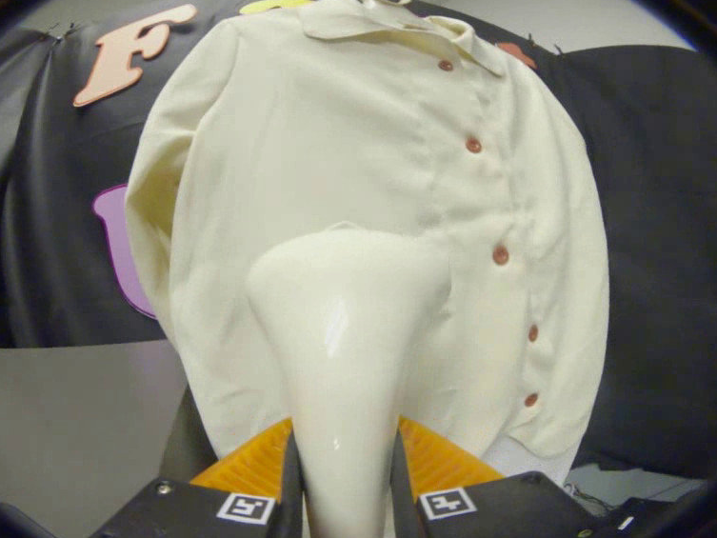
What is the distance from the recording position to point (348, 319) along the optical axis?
114mm

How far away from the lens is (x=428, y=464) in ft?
0.290

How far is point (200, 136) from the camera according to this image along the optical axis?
6.16 inches

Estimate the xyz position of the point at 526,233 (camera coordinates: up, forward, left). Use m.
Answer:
(0.035, 0.231, -0.139)

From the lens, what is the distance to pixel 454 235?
208 millimetres

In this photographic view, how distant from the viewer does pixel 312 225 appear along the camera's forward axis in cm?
17.8

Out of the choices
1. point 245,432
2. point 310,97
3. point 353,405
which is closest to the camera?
point 353,405

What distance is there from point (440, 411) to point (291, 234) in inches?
6.61

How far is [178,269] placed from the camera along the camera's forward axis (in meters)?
0.158

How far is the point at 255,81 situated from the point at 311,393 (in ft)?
0.714

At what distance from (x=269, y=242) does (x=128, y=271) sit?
18.31 inches

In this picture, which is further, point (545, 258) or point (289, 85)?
point (545, 258)

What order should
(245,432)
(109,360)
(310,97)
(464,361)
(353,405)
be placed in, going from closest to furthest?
1. (353,405)
2. (245,432)
3. (310,97)
4. (464,361)
5. (109,360)

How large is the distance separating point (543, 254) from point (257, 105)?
0.256m

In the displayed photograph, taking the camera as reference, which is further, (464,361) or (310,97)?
(464,361)

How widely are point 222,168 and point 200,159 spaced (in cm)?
1.6

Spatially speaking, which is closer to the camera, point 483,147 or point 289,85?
point 289,85

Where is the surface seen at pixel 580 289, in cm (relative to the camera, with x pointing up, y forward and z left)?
(-2.0, 25.3, -22.1)

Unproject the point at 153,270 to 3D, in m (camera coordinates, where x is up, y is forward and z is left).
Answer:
(0.001, 0.158, 0.122)

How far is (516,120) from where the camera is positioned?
244mm

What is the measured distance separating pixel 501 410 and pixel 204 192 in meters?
0.276

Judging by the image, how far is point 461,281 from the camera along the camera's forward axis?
0.207 m

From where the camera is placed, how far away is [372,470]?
0.308ft
